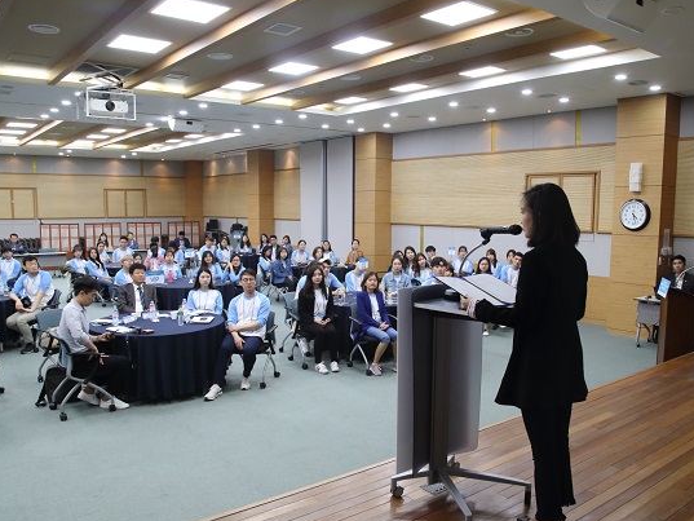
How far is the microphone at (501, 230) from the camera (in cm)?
286.9
